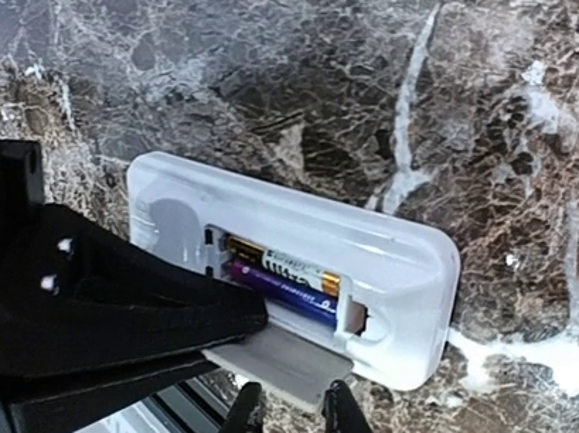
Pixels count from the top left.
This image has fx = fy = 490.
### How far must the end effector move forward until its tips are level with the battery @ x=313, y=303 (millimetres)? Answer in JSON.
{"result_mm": 42}

